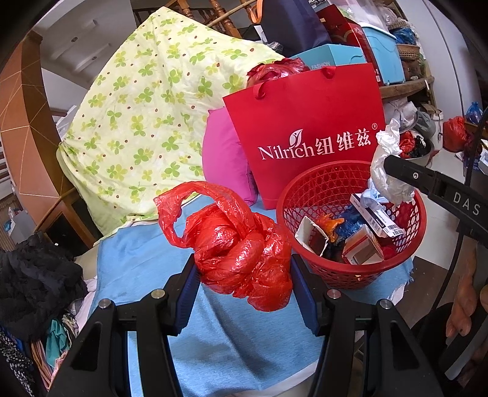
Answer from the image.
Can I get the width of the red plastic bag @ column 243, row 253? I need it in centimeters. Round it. The width of the red plastic bag @ column 243, row 253 is 5 centimeters.
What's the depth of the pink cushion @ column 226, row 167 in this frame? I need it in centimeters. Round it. The z-distance from the camera to the pink cushion @ column 226, row 167 is 62 centimeters.
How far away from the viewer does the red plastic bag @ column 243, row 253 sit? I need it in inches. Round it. The red plastic bag @ column 243, row 253 is at a depth of 4 inches.
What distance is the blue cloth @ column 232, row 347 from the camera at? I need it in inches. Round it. The distance between the lens and the blue cloth @ column 232, row 347 is 10 inches.
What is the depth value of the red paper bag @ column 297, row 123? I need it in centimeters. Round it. The depth of the red paper bag @ column 297, row 123 is 33 centimeters.
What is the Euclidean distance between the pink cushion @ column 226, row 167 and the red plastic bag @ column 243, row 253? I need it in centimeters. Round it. As the crow flies, the pink cushion @ column 226, row 167 to the red plastic bag @ column 243, row 253 is 55 centimeters.
